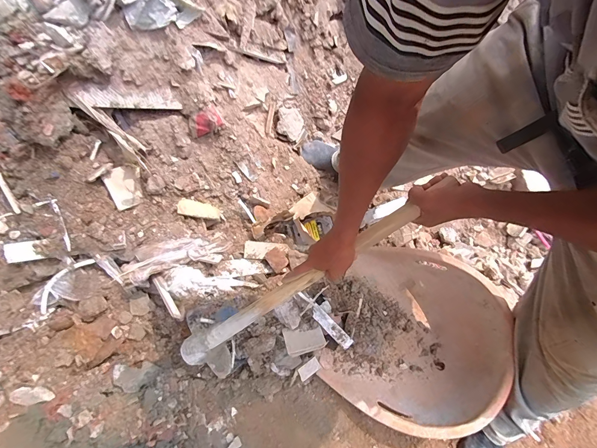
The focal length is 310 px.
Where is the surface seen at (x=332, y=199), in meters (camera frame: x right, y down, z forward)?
(0.107, -0.076, 0.964)

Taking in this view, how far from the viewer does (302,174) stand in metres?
1.023

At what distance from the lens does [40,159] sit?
687mm

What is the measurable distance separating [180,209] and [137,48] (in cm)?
39.9

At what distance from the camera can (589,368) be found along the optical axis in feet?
1.559

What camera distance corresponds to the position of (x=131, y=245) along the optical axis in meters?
0.797

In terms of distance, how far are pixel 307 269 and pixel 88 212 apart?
1.893 ft

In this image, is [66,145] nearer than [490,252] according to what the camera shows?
Yes

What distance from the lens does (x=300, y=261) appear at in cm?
87.5

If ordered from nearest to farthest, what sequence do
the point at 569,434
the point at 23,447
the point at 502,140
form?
the point at 502,140
the point at 23,447
the point at 569,434

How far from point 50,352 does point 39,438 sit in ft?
0.578

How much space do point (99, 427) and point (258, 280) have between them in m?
0.484

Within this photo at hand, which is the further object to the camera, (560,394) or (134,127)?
(134,127)

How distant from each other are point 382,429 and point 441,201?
2.029ft

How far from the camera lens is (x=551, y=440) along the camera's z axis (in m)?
0.808

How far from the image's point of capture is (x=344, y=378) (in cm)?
79.7

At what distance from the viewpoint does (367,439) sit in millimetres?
753

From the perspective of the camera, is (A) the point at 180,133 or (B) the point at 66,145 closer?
(B) the point at 66,145

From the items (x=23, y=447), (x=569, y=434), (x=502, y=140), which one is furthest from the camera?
(x=569, y=434)

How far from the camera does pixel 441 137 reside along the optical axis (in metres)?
0.568

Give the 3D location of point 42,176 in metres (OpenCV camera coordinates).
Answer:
(-0.587, -0.108, 0.700)

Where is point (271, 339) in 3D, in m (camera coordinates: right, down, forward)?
(-0.065, 0.282, 0.744)

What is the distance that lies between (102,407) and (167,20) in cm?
92.7
